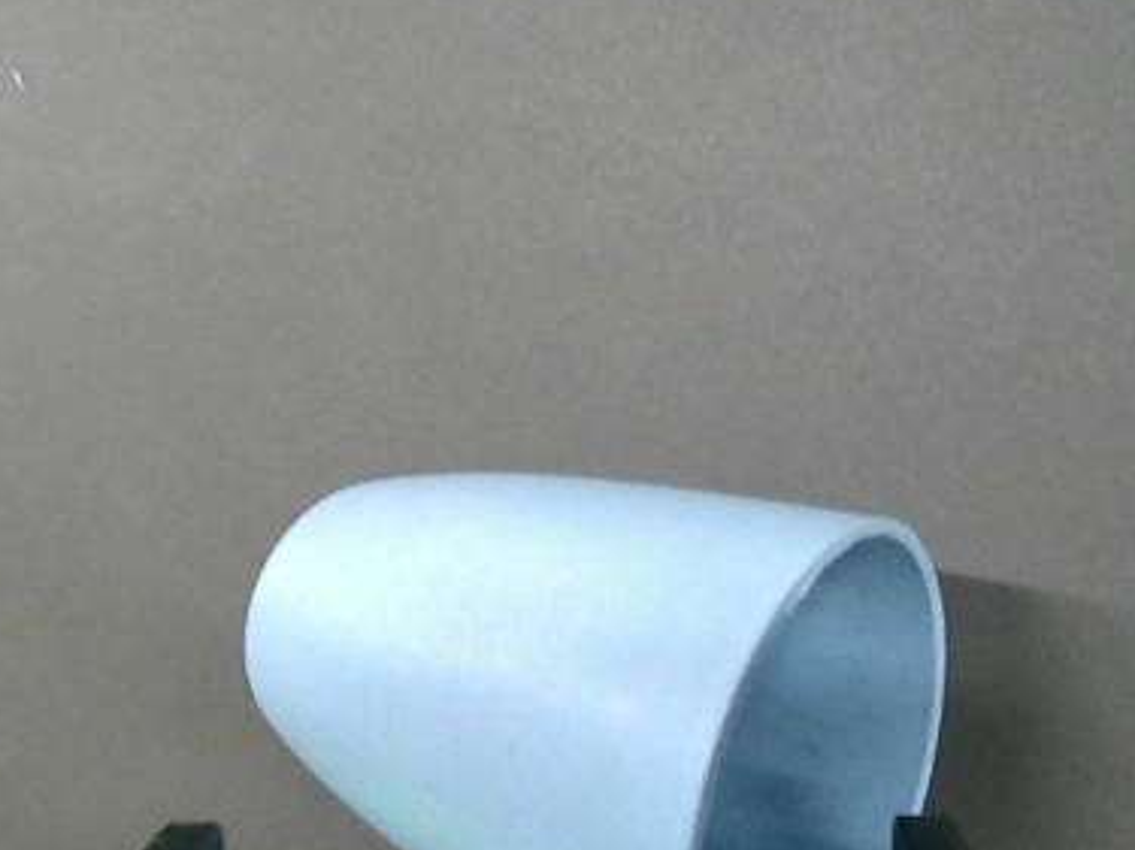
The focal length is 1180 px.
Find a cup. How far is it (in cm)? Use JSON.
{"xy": [640, 712], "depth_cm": 14.6}
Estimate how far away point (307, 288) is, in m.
0.28
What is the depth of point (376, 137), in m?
0.27
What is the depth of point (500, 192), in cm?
25.2
